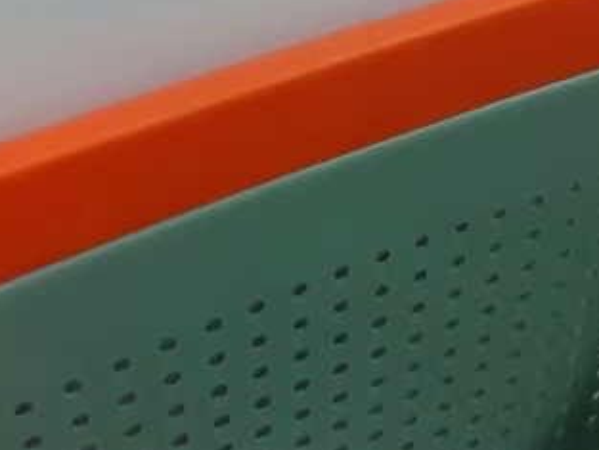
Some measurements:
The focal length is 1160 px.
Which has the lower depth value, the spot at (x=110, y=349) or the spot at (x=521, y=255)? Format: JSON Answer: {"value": "spot at (x=110, y=349)"}
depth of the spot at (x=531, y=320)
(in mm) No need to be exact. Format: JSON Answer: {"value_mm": 293}
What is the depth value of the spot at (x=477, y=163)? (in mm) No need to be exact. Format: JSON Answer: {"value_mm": 243}
